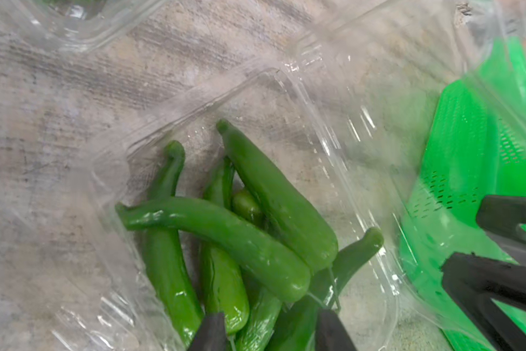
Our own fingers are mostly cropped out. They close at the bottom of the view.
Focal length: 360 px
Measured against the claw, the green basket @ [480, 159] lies right.
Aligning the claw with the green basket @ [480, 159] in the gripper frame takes 17.8 cm right and 7.4 cm down.
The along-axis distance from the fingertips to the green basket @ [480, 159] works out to 20.3 cm.
